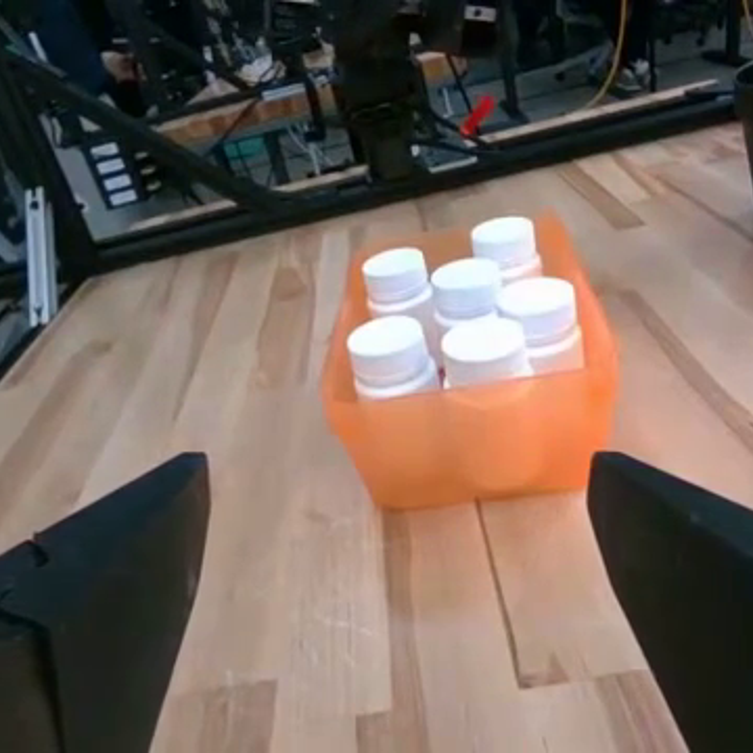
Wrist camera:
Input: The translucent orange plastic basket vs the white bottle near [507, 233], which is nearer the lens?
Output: The translucent orange plastic basket.
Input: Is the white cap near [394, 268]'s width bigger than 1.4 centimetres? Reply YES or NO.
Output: YES.
